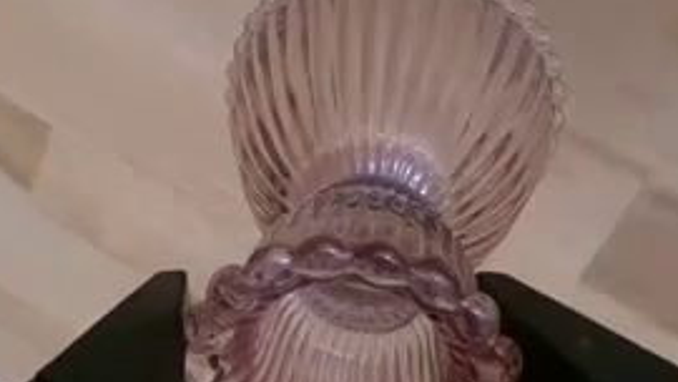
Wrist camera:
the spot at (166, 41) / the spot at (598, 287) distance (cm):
16.6
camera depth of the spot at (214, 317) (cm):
9.0
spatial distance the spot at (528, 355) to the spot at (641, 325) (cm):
20.1
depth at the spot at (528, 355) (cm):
8.8
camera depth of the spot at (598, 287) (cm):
27.1
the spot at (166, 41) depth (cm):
28.1
